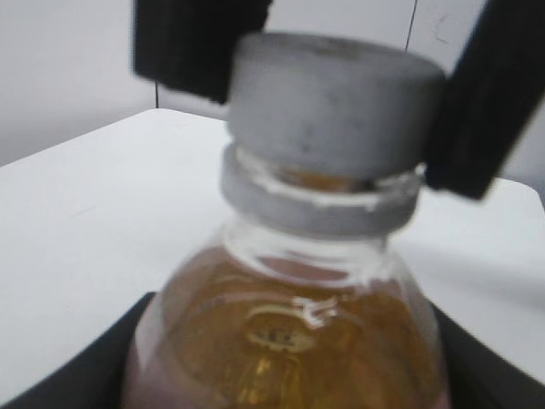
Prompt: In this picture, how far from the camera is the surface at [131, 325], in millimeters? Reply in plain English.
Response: Seen from the camera, the surface at [131, 325] lies at a depth of 99mm.

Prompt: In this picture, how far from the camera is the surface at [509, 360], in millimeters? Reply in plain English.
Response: Seen from the camera, the surface at [509, 360] lies at a depth of 299mm.

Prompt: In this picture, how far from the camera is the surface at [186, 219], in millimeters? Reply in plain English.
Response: Seen from the camera, the surface at [186, 219] lies at a depth of 419mm.

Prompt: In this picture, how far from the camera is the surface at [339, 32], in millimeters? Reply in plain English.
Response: Seen from the camera, the surface at [339, 32] lies at a depth of 607mm.

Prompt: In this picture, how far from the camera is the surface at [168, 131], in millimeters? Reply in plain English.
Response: Seen from the camera, the surface at [168, 131] lies at a depth of 631mm.

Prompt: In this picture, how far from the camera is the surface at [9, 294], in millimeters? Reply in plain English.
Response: Seen from the camera, the surface at [9, 294] lies at a depth of 306mm.

